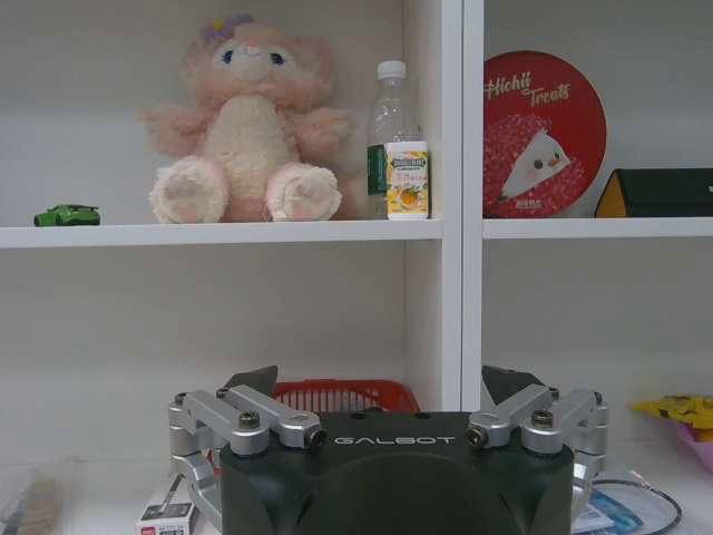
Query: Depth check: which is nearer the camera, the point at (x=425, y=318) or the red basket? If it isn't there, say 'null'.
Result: The point at (x=425, y=318)
